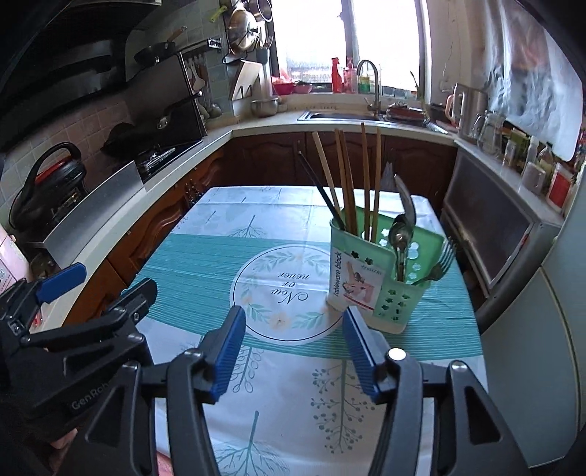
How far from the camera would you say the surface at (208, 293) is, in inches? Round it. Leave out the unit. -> 14
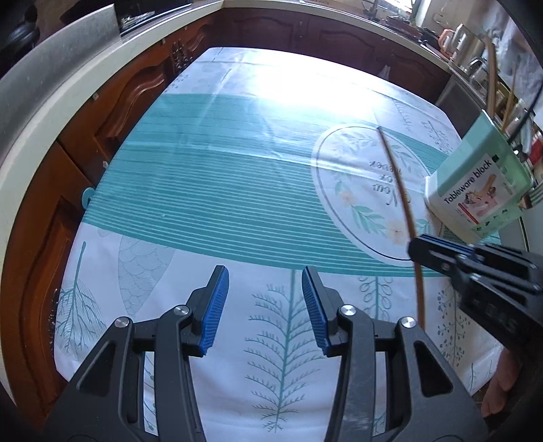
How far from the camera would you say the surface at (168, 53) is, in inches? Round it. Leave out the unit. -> 14
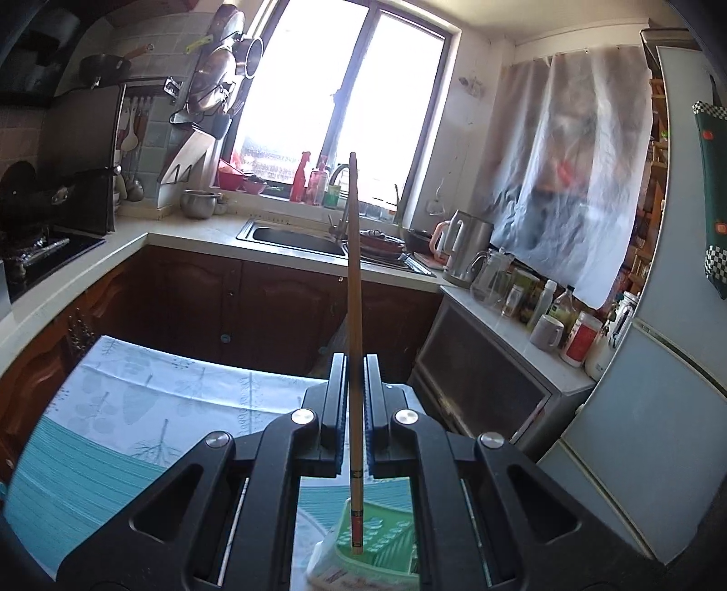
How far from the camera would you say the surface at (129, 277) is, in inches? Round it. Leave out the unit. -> 26
